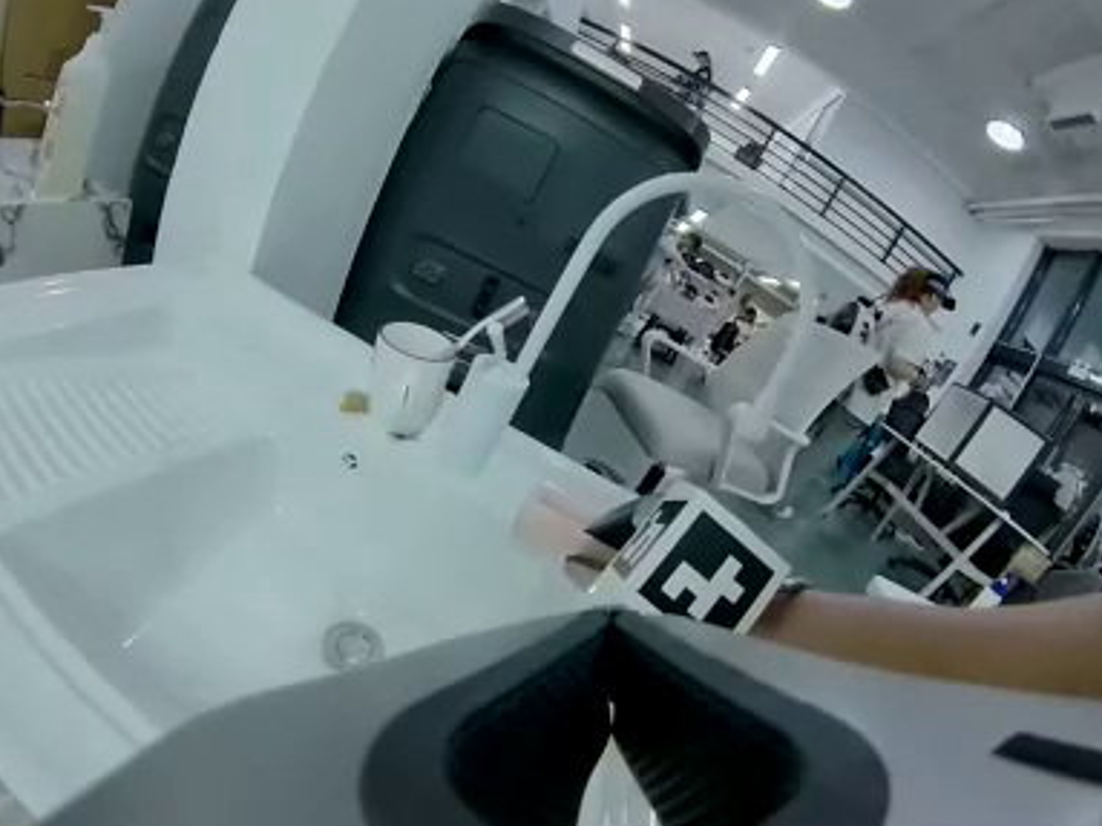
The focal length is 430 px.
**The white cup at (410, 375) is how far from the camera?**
Estimated at 14.6 in.

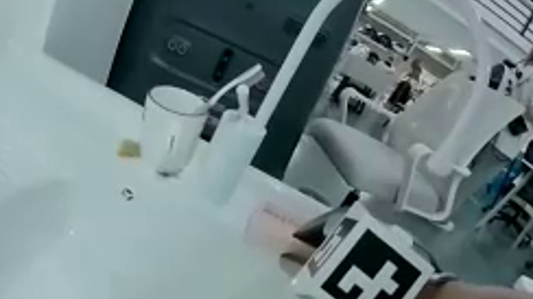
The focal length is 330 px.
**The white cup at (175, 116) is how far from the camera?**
Estimated at 14.1 in.

